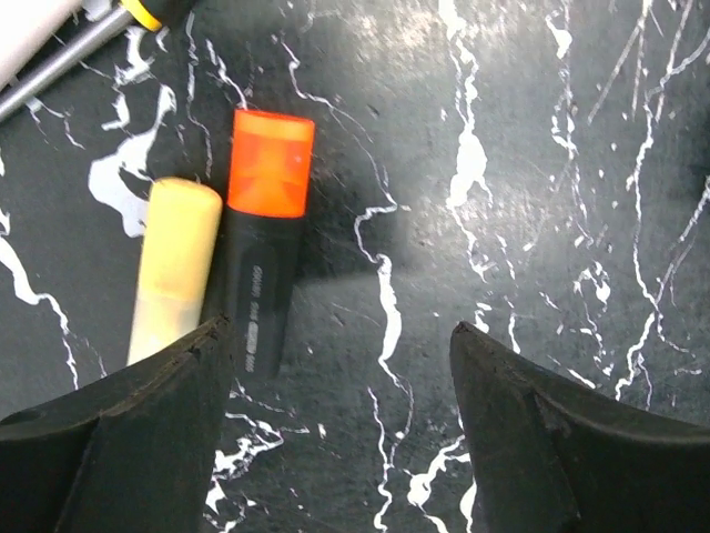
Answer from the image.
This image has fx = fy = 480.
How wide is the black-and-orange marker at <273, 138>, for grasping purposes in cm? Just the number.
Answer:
2.7
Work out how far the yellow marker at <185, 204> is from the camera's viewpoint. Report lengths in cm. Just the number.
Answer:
16.2
